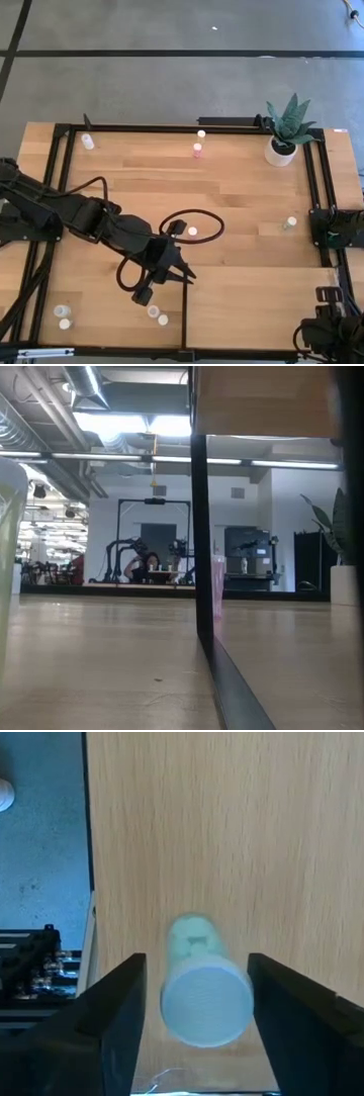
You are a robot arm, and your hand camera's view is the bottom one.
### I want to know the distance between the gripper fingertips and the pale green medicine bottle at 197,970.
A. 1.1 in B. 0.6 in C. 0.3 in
A.

